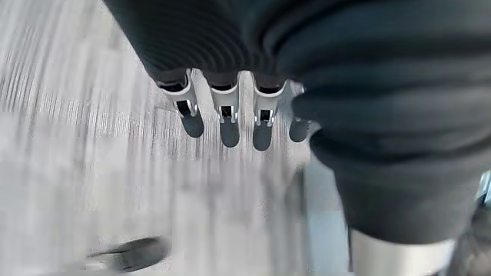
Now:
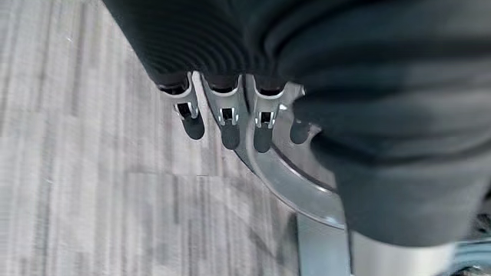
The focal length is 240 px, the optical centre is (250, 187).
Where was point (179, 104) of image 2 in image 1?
on the gripper
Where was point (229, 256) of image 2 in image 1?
[242, 195]
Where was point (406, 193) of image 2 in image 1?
on the gripper
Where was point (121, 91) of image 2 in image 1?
hidden
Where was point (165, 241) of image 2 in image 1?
[188, 175]
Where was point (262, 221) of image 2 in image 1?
[271, 169]
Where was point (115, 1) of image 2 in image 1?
on the gripper
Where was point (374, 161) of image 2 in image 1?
on the gripper
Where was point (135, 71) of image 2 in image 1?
hidden
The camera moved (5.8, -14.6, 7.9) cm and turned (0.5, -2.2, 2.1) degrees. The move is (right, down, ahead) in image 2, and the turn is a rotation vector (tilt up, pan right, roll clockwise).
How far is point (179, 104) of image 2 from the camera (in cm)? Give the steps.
In image 1: it moves with the camera, so can't triangulate
Depth by eye ≈ 13.6 cm
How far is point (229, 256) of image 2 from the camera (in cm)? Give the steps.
In image 1: (242, 195)
Lens distortion: small
Corrected for the turn = (242, 195) rotated by (-0.5, 2.2, -2.1) degrees = (252, 197)
Shift in y = 197 - 256 = -59 px
Pixels from centre = 197 - 187 = 10 px
Depth = (focal length * move down - pixels from centre * move ahead) / shift = (240 * (-14.6) - 10 * 7.9) / (-59) = (-3504 - 79) / (-59) = -3583 / (-59) = 60.7 cm
